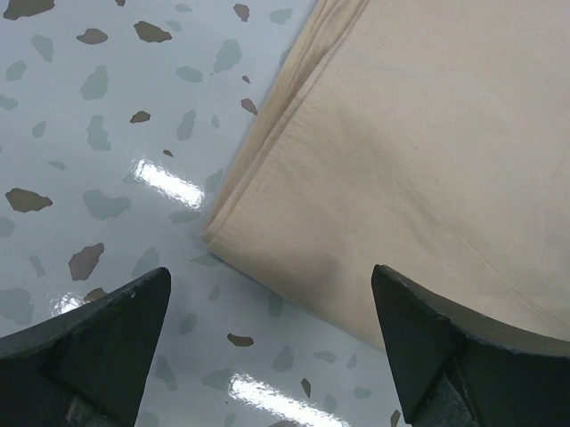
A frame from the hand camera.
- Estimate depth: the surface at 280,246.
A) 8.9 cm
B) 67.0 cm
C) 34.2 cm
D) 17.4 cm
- D
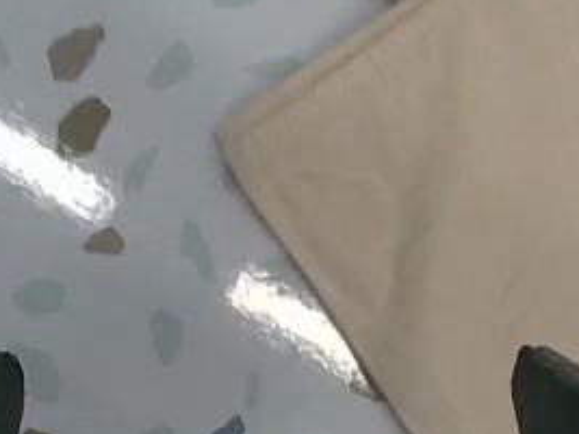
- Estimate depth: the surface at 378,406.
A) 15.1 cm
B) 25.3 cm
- B
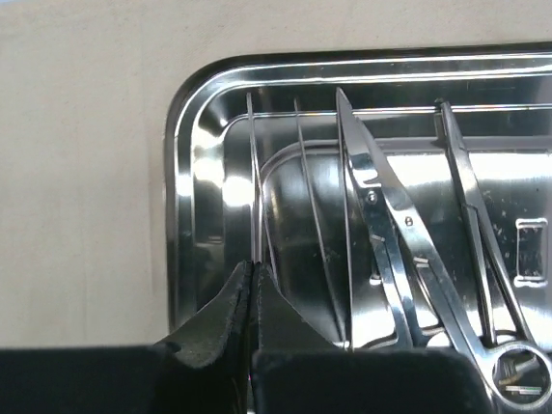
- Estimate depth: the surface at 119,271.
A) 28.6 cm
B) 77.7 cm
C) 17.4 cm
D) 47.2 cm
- C
